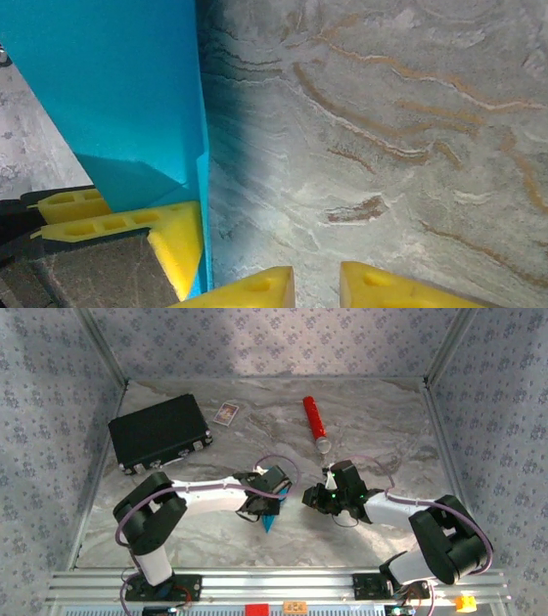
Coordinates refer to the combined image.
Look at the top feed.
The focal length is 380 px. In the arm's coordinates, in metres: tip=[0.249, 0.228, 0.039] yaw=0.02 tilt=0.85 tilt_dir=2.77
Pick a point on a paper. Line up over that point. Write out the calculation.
Paper: at (116, 60)
Going straight down, the gripper lands at: (380, 251)
Gap right in the image: about -0.087 m
Gap up in the image: about 0.058 m
Image right, in the arm's axes = (cos(yaw), sin(yaw)) = (cos(0.02), sin(0.02)) = (1.000, 0.020)
Image up, in the arm's axes = (-sin(yaw), cos(yaw)) = (-0.020, 1.000)
Move = gap right * image right + gap up * image up = -0.087 * (1.000, 0.020) + 0.058 * (-0.020, 1.000) = (-0.088, 0.056) m
New position = tip + move = (0.249, 0.228) + (-0.088, 0.056) = (0.161, 0.284) m
Distance to move = sqrt((-0.088)^2 + 0.056^2) = 0.104 m
Already lined up (within 0.02 m)? 0.104 >= 0.02, so no
